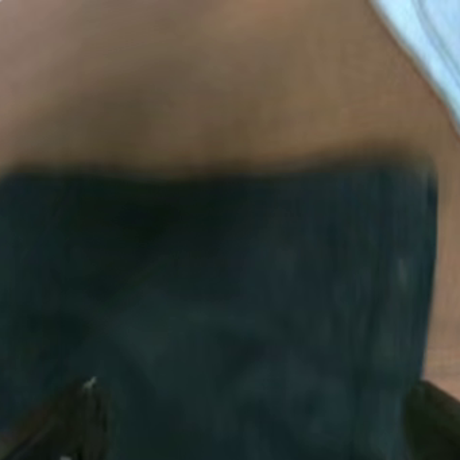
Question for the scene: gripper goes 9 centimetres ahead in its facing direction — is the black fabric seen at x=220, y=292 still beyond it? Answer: yep
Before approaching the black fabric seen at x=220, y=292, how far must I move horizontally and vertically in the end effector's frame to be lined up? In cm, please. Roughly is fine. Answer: 2 left / 9 down
